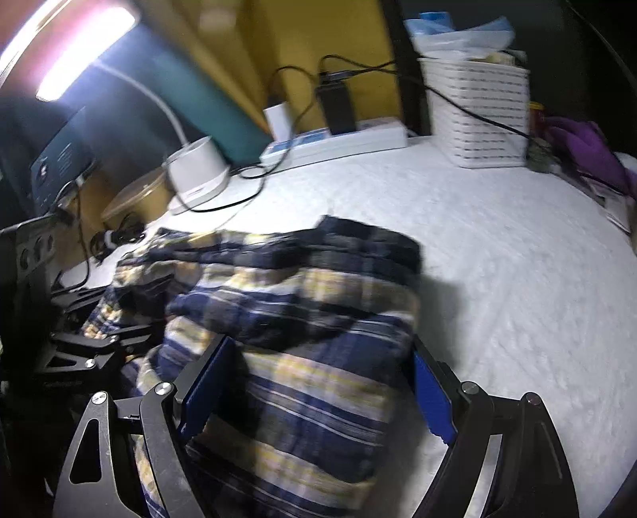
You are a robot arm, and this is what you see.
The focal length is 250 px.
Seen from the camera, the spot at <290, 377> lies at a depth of 3.5 inches.
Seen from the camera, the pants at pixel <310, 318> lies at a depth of 3.8 inches.
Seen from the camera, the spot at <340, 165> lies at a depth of 10.9 inches.
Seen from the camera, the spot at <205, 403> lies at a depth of 2.9 inches.
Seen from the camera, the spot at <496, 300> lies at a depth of 4.8 inches.
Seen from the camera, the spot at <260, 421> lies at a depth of 3.3 inches.
